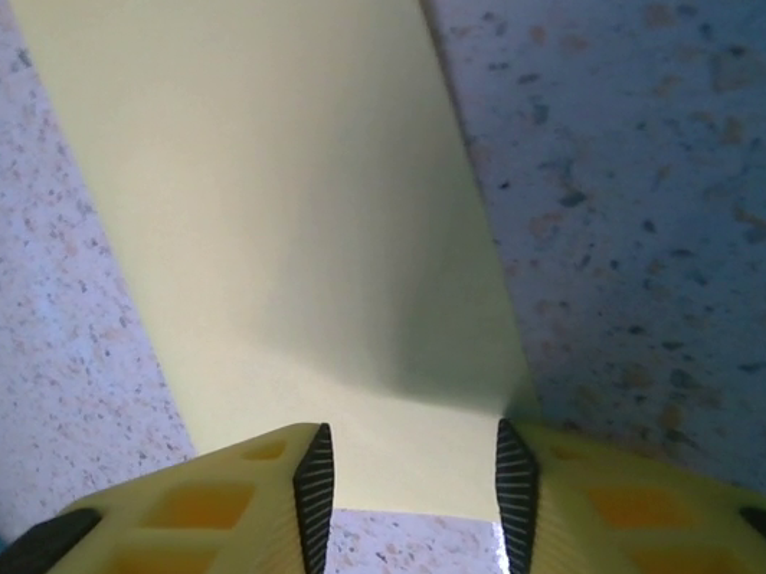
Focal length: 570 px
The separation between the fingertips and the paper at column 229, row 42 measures 7.5 cm.
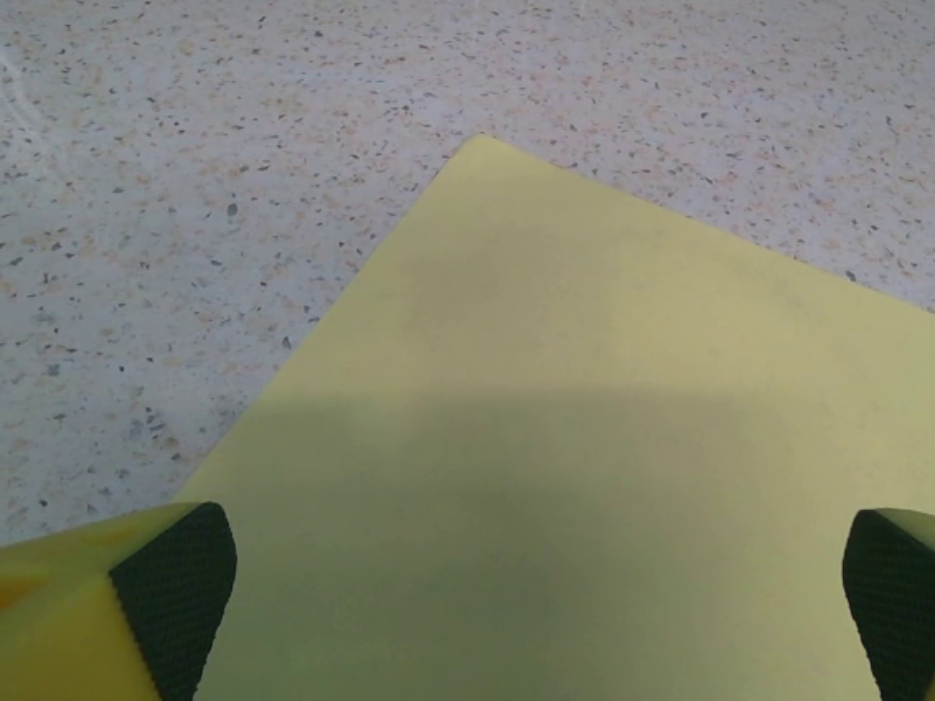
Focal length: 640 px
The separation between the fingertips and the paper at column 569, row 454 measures 8.1 cm.
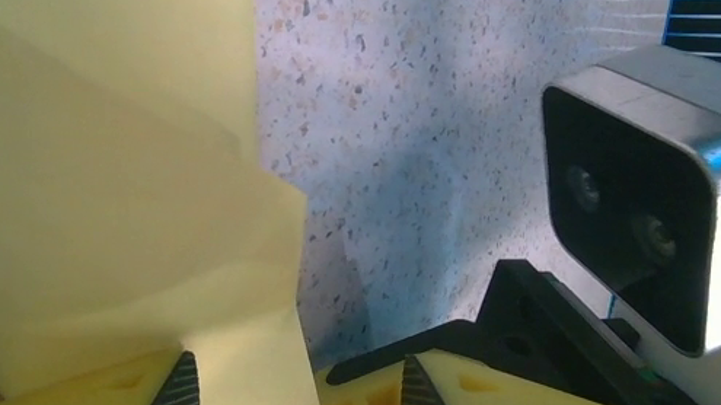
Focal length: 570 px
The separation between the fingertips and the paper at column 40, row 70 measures 6.2 cm.
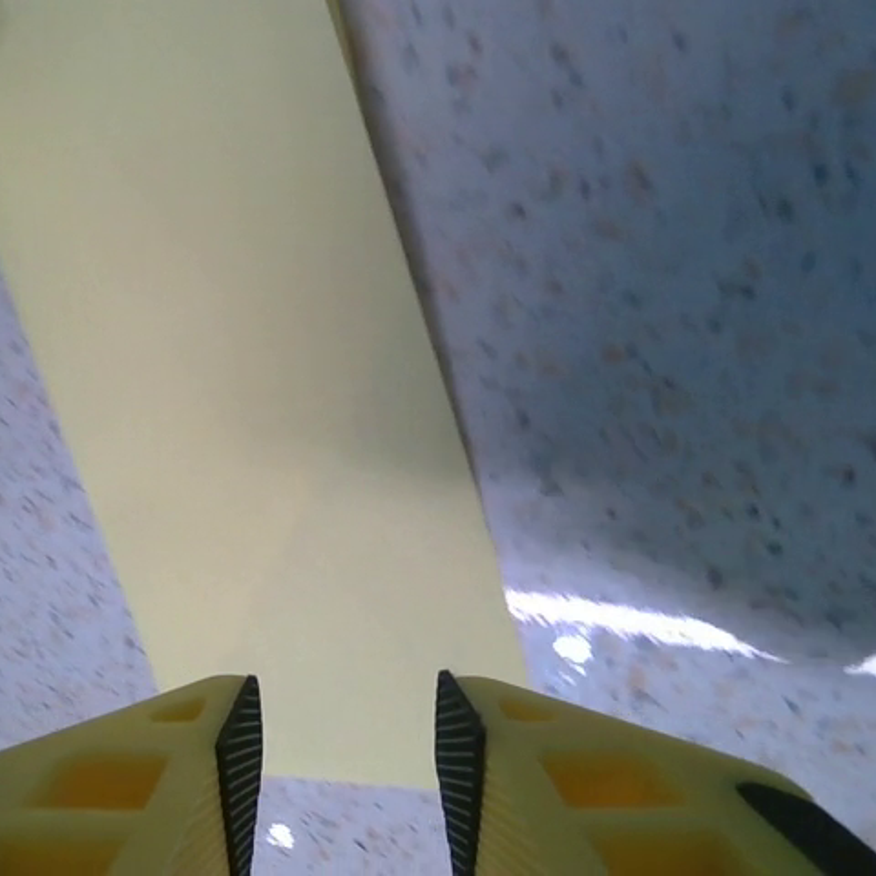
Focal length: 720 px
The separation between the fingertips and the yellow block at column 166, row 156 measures 10.6 cm.
